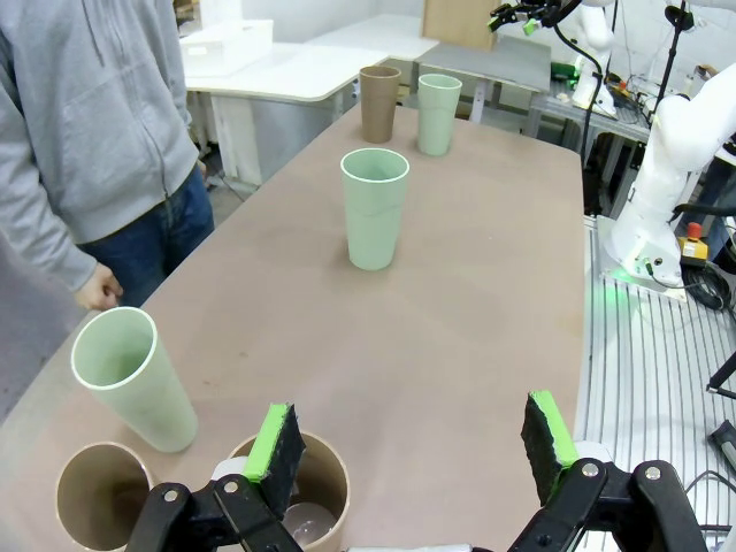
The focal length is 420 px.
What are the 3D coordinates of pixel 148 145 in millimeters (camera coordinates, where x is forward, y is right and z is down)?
(630, -383, -243)

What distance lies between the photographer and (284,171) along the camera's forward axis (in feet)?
2.638

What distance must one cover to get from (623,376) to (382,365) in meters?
0.473

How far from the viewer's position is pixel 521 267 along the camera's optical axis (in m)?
0.630

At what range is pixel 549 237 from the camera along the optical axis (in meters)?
0.687

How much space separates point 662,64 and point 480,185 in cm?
260.2

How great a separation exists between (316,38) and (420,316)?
2.169 m

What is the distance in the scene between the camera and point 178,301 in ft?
1.816

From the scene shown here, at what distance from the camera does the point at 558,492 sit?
8.0 cm

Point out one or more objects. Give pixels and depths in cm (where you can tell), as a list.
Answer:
- pale mint green tapered tumbler [136, 385]: 29.5 cm
- tan cardboard-brown tapered tumbler [323, 484]

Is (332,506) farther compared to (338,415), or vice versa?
(338,415)

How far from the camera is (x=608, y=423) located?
1.907ft

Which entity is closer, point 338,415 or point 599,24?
point 338,415

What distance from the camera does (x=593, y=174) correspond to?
230.7 cm

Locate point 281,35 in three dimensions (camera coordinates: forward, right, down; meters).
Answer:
(2.011, -0.490, -1.396)

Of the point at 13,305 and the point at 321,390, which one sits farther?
the point at 13,305

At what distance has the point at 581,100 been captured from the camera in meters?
1.672

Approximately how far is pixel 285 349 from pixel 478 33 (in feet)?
6.857
